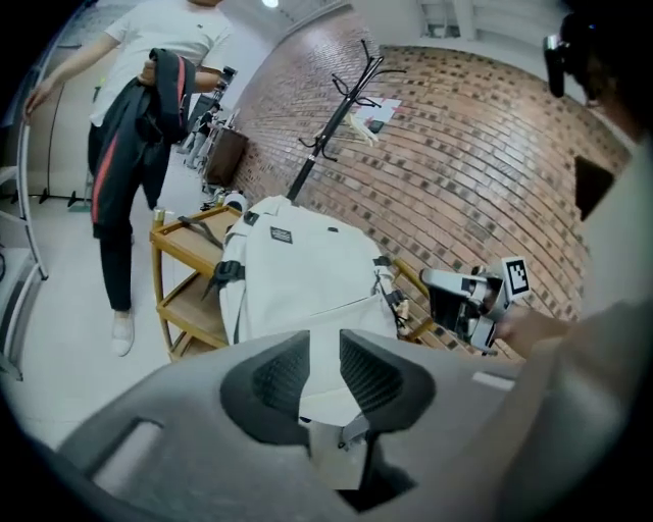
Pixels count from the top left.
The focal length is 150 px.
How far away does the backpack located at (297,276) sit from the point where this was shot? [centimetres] The camera sees the backpack located at (297,276) at a depth of 23.0 cm.
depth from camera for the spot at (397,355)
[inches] The spot at (397,355) lies at roughly 2.6 in from the camera.
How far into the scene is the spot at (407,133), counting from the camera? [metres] The range from the camera to the spot at (407,133) is 0.703 m.
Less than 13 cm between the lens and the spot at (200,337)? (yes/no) no
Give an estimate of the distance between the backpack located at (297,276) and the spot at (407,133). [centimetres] A straight line from the backpack located at (297,276) to the spot at (407,133) would be 105.1 cm long.
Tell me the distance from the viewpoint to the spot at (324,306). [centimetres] From the lens, the spot at (324,306) is about 22.3 cm away.
